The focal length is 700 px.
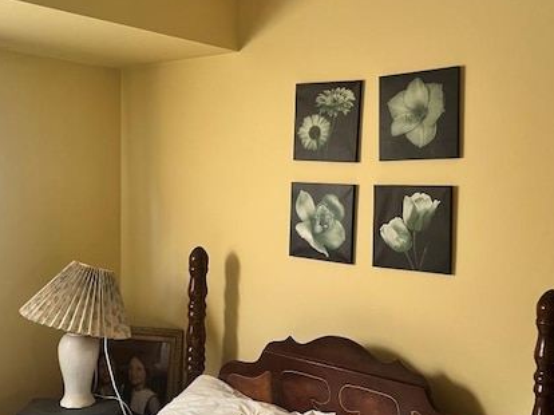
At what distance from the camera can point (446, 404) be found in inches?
92.0

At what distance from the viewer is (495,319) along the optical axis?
7.28ft

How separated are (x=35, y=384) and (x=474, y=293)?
1953mm

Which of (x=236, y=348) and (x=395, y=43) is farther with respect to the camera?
(x=236, y=348)

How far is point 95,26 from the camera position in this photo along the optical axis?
97.0 inches

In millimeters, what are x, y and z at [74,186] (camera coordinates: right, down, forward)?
(-917, -93, 3179)

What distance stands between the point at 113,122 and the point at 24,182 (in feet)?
1.77

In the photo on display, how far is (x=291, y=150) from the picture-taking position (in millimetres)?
2744

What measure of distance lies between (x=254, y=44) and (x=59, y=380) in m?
1.73

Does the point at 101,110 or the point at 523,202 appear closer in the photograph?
the point at 523,202

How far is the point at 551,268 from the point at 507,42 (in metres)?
0.72

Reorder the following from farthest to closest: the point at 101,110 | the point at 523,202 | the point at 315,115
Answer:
the point at 101,110
the point at 315,115
the point at 523,202

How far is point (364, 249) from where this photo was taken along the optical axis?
2.53 meters

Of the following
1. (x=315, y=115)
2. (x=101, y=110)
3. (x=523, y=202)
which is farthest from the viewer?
(x=101, y=110)

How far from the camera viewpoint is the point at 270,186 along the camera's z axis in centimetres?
281

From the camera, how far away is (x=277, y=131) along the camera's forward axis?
9.13 feet

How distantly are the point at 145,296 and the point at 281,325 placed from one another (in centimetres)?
83

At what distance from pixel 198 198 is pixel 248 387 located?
87cm

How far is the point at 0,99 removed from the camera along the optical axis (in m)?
2.89

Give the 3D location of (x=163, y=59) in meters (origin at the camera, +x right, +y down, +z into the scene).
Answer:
(-0.50, -0.65, 3.10)

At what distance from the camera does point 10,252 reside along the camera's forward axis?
295 cm

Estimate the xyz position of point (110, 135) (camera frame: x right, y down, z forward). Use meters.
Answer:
(-0.79, -0.34, 3.31)
